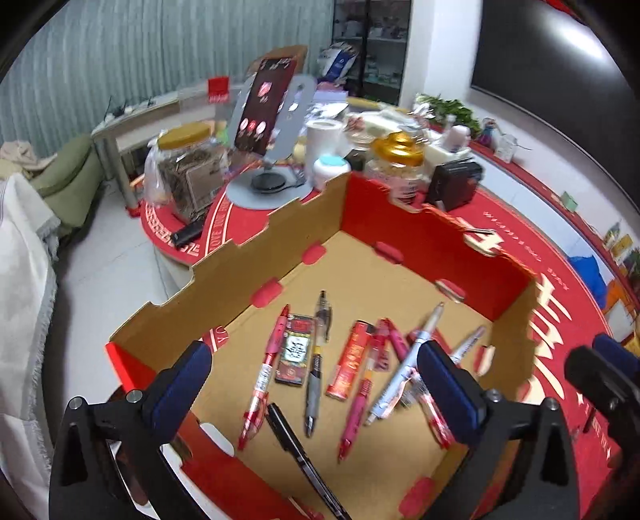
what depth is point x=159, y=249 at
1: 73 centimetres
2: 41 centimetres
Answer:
2: 41 centimetres
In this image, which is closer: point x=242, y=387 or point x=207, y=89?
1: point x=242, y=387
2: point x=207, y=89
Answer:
1: point x=242, y=387
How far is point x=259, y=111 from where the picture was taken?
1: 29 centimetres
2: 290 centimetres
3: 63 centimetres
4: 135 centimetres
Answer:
1: 29 centimetres
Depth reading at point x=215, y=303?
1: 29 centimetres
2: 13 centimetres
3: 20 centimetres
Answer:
3: 20 centimetres
